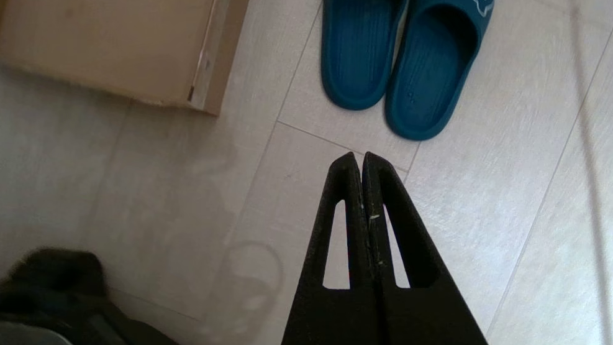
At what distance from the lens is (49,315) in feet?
1.24

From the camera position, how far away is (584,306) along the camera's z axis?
589 millimetres

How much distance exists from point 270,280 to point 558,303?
446 mm

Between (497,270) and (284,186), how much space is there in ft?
1.15

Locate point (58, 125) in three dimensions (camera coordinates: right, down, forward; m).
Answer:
(-0.368, -0.069, 0.614)

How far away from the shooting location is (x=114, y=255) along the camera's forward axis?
619 mm

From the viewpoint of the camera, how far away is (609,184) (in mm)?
585

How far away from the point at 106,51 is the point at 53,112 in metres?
0.12

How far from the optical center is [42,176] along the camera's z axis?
24.37 inches

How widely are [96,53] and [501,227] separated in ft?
2.16

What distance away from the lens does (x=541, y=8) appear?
57.7 cm

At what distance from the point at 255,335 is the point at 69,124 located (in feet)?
1.38

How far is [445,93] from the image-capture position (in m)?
0.57

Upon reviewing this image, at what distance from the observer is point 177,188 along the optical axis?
0.61 meters

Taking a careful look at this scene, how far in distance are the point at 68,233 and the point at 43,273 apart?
0.427 ft

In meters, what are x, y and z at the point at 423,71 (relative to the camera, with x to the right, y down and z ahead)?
(0.169, -0.145, 0.569)

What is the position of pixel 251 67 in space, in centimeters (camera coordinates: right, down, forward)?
(-7.9, -15.4, 59.6)

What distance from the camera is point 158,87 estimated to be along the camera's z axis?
601mm
